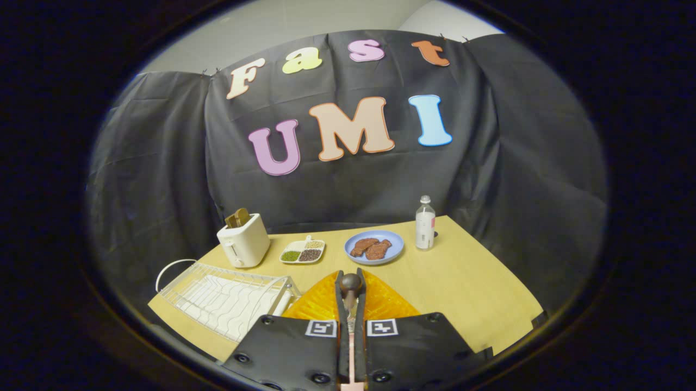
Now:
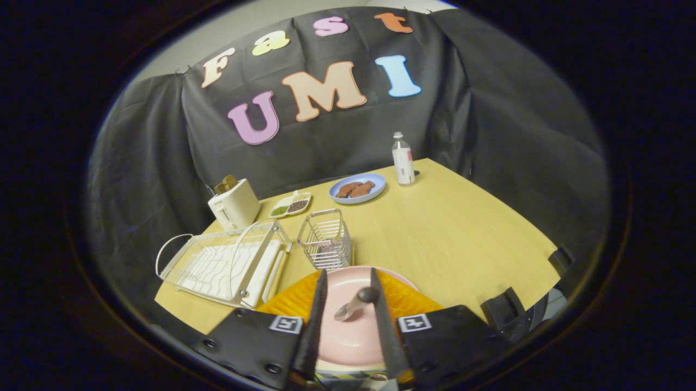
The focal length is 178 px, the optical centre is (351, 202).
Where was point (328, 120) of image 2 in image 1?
[351, 161]
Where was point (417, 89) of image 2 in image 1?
[448, 138]
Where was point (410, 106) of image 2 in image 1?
[438, 157]
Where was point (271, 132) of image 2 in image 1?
[290, 166]
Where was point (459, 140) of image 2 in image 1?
[480, 197]
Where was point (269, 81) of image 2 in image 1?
[296, 107]
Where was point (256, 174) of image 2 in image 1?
[269, 206]
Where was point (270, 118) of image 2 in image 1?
[292, 150]
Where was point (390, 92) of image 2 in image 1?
[420, 139]
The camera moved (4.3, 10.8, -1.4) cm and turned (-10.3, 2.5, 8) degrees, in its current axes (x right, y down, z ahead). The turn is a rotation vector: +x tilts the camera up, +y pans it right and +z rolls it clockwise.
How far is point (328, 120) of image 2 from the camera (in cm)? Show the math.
Same point in image 1: (351, 161)
Lens distortion: too large to triangulate
Estimated depth ≈ 76.0 cm
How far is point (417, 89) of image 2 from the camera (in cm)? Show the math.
Same point in image 1: (448, 138)
Lens distortion: too large to triangulate
Estimated depth ≈ 66.2 cm
